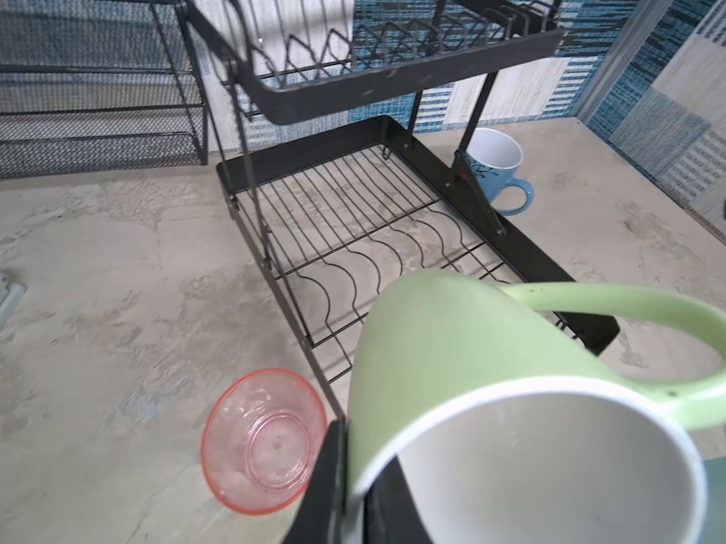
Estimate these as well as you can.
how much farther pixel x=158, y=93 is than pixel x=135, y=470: 0.130 m.
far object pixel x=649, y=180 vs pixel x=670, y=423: Pixel x=649, y=180.
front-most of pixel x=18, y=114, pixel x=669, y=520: Pixel x=669, y=520.
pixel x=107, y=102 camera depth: 0.387 m.
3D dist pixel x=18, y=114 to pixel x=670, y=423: 0.618 m.
